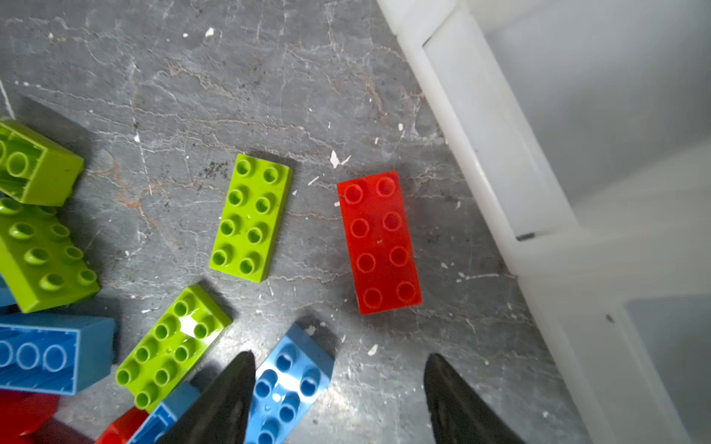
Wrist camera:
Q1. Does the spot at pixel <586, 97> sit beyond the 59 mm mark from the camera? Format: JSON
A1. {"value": true}

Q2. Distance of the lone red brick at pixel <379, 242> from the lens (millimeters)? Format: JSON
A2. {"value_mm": 122}

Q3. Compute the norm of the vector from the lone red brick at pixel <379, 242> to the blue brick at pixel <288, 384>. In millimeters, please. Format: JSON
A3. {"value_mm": 80}

